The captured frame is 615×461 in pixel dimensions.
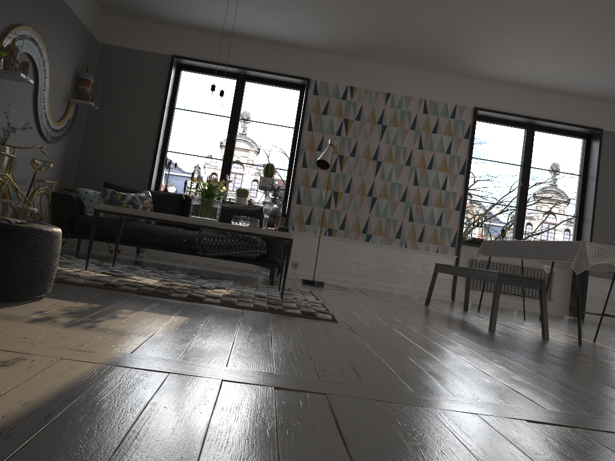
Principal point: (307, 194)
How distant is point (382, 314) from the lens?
4.11 metres

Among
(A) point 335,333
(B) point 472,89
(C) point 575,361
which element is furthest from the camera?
(B) point 472,89

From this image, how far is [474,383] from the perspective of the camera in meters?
2.09

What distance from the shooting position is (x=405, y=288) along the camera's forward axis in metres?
6.93

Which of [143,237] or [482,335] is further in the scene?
[143,237]

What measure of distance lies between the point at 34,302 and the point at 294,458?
177 cm

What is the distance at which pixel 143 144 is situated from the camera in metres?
6.83

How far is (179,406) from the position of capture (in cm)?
130

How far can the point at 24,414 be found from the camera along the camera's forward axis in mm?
1111

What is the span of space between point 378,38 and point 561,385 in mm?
4854

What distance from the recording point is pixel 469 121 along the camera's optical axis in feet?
23.6

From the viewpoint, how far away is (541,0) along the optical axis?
494 centimetres

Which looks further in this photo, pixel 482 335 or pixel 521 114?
pixel 521 114

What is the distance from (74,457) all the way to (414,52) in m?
6.33

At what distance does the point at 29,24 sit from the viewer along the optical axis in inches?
198

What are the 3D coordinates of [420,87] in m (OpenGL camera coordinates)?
(1.53, 1.45, -7.19)

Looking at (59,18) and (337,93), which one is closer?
(59,18)

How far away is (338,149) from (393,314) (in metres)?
3.22

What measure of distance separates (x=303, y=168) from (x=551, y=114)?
3.51 m

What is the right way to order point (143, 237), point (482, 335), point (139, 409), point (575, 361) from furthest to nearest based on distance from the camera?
1. point (143, 237)
2. point (482, 335)
3. point (575, 361)
4. point (139, 409)

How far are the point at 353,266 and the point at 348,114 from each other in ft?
6.57

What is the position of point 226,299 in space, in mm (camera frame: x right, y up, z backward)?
(-512, -665, -3341)

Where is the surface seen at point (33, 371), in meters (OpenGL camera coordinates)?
(-0.72, -0.47, -1.40)
